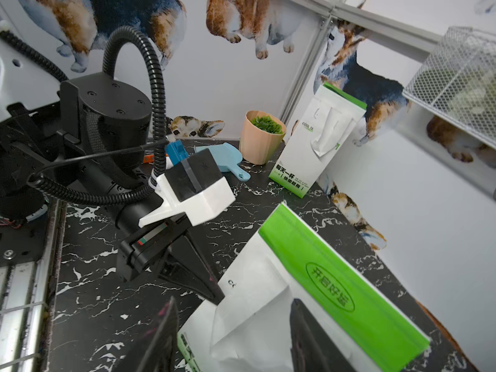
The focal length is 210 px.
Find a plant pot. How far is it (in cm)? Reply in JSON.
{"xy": [259, 142], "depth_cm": 62.2}
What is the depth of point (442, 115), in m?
0.366
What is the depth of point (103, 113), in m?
0.163
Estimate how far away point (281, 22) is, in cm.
62.9
